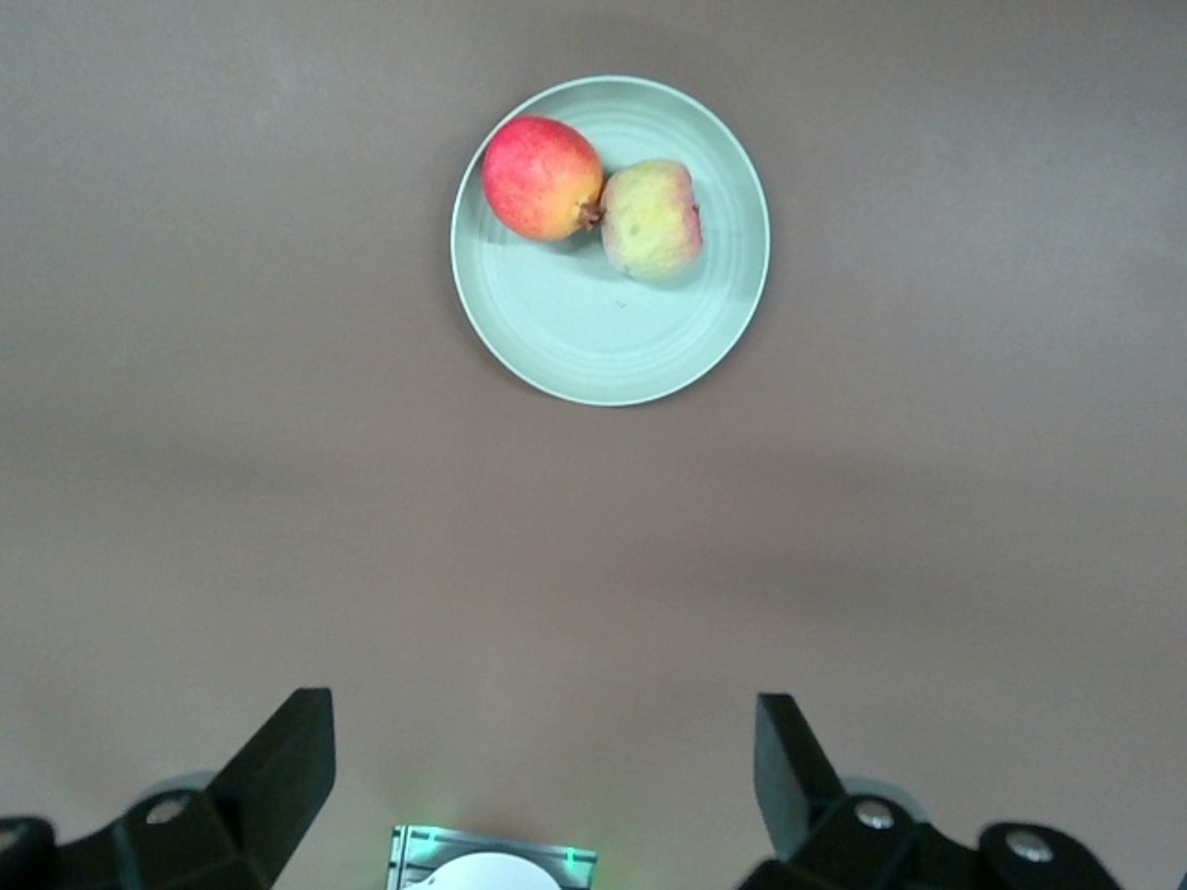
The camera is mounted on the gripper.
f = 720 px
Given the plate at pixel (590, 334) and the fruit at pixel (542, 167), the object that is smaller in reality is the fruit.
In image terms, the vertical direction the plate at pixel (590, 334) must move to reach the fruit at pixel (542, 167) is up.
